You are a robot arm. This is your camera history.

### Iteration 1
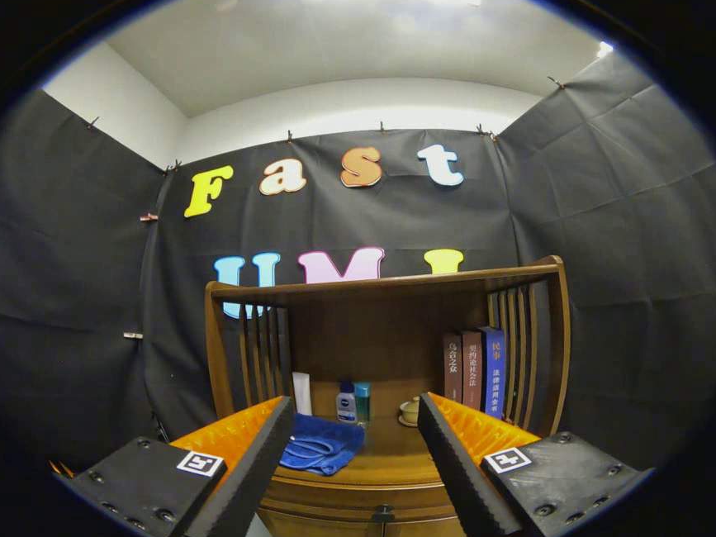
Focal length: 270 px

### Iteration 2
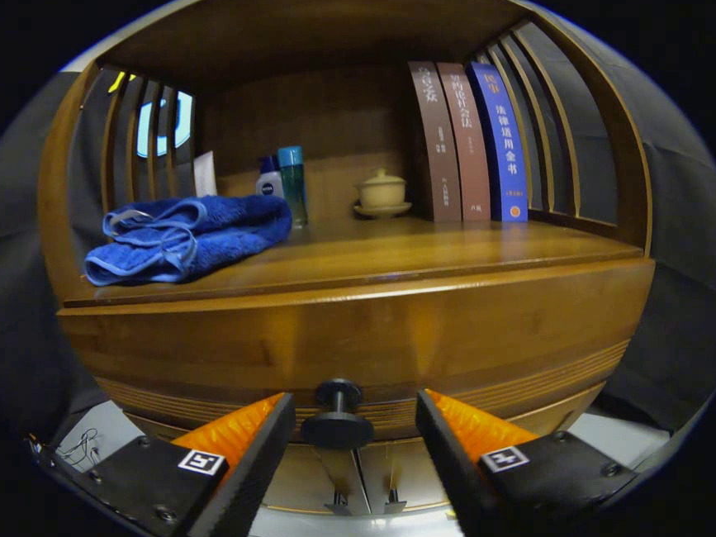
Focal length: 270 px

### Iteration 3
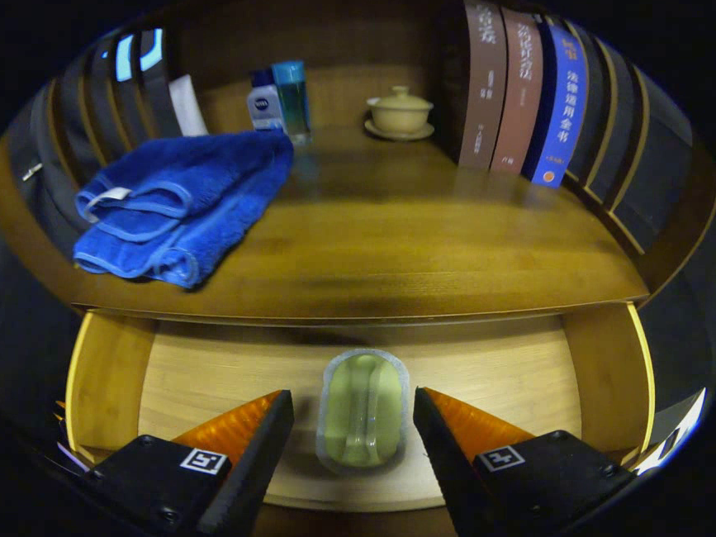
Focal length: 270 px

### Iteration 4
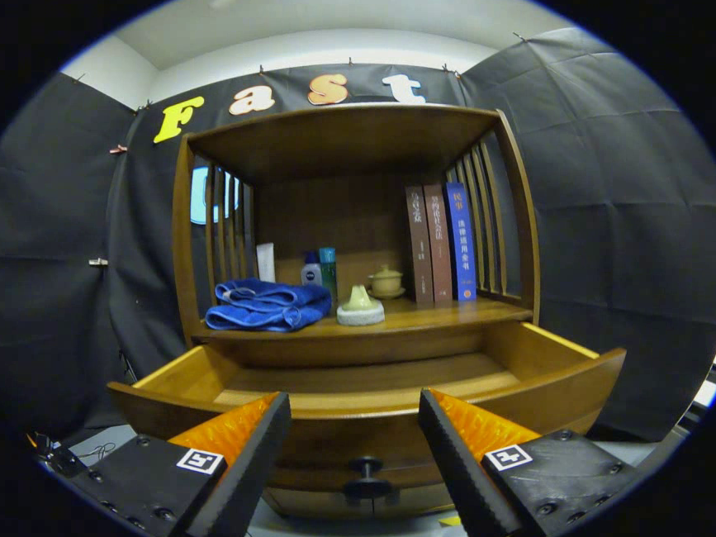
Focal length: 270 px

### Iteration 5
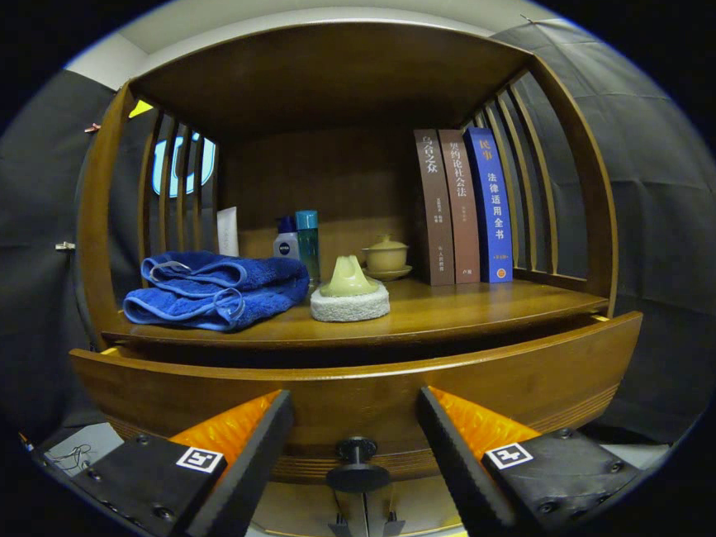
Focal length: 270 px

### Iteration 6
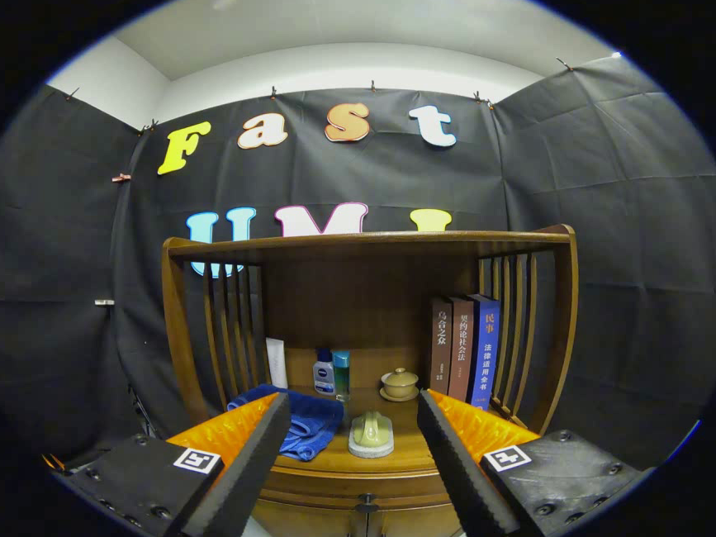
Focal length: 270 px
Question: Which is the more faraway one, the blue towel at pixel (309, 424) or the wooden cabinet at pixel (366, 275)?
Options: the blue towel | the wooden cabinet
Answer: the wooden cabinet

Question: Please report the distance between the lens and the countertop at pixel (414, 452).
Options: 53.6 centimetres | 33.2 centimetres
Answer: 33.2 centimetres

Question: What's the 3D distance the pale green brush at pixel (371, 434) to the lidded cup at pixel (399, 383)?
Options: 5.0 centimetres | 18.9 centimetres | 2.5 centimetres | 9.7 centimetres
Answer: 18.9 centimetres

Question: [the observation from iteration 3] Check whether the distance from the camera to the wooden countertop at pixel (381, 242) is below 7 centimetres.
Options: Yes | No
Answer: No

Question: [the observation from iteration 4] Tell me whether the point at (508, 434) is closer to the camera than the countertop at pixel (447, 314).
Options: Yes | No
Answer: Yes

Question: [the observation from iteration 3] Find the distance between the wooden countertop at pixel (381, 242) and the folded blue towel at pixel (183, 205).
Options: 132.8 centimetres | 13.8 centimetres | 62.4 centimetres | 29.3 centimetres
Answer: 13.8 centimetres

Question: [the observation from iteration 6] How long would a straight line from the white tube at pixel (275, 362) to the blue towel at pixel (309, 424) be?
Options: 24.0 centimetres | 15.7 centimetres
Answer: 24.0 centimetres

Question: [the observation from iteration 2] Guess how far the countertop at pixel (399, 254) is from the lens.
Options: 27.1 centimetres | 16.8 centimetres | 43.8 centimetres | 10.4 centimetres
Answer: 16.8 centimetres

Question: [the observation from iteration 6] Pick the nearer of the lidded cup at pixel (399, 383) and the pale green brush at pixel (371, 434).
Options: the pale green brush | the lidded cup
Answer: the pale green brush

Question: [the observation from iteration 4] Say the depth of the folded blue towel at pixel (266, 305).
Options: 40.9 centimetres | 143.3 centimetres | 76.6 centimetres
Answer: 40.9 centimetres

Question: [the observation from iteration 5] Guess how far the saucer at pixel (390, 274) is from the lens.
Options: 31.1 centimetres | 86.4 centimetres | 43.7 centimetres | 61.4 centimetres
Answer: 43.7 centimetres

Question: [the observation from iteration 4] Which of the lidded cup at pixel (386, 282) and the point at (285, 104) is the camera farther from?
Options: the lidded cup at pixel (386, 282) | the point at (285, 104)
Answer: the point at (285, 104)

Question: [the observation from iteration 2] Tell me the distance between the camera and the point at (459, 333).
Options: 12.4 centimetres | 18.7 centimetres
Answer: 12.4 centimetres

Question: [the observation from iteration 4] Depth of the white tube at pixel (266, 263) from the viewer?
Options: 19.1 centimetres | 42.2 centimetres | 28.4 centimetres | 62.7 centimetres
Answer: 62.7 centimetres

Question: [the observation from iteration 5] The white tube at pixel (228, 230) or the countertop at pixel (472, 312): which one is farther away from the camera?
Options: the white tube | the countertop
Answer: the white tube

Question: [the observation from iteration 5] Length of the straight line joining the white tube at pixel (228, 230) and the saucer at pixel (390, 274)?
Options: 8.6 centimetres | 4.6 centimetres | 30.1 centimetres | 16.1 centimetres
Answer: 30.1 centimetres

